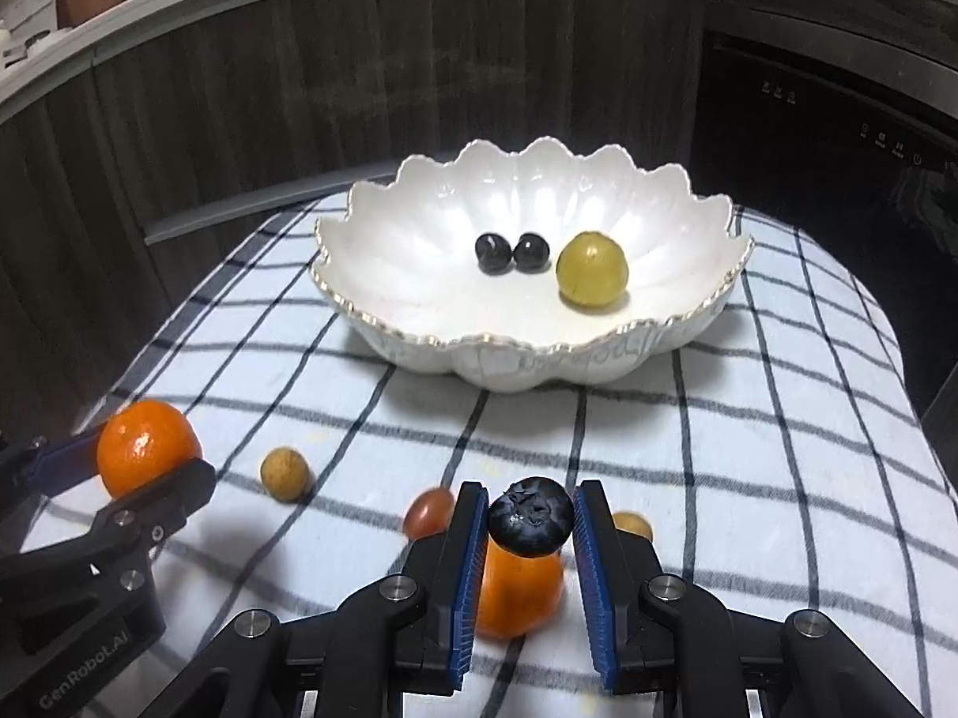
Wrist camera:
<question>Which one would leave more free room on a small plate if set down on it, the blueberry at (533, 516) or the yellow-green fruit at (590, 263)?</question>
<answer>the blueberry</answer>
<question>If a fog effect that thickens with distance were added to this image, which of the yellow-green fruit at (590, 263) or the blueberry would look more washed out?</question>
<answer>the yellow-green fruit</answer>
